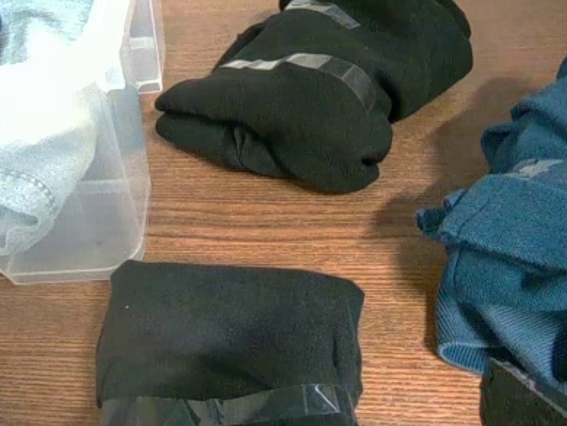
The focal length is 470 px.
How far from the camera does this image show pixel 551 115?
0.250m

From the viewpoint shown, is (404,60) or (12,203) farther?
(404,60)

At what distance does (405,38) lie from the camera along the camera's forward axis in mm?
331

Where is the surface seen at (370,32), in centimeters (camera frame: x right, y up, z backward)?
(5.6, 11.9, -32.4)

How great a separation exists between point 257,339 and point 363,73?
0.161m

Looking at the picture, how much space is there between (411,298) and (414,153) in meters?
0.110

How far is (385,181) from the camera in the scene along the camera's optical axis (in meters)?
0.309

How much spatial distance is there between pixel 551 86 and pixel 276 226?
0.164m

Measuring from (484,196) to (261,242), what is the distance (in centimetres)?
11.6

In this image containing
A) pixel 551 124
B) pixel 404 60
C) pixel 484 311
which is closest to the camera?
pixel 484 311

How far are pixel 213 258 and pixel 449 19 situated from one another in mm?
251

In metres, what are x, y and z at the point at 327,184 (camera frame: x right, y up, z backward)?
(0.025, 0.017, -0.286)

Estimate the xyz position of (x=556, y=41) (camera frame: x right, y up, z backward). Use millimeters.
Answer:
(217, 138, -415)

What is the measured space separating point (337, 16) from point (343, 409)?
25.4cm

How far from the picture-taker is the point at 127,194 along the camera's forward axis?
0.718 feet

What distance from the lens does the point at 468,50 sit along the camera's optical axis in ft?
1.231

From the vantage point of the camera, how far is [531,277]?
20.6 centimetres

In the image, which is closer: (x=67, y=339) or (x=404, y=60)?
(x=67, y=339)

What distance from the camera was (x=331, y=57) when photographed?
0.280 meters

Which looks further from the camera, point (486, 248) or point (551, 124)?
point (551, 124)

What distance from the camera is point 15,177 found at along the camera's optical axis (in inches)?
7.16

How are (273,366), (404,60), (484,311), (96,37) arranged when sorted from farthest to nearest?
(404,60), (484,311), (273,366), (96,37)

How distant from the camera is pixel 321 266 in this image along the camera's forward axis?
0.266 m
